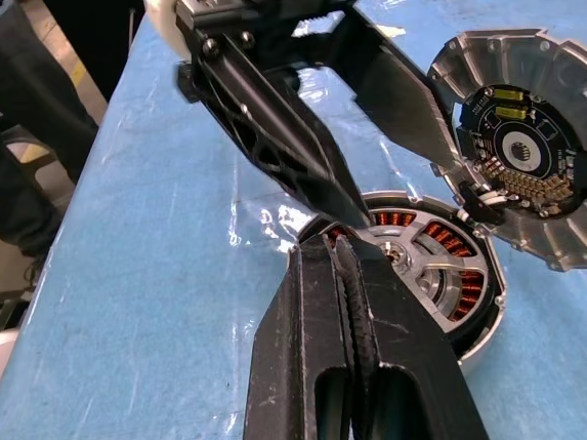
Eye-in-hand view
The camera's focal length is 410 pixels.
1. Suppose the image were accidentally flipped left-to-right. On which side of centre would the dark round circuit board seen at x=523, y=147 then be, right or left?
Left.
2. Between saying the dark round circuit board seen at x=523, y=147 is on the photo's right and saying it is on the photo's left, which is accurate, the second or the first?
The first.
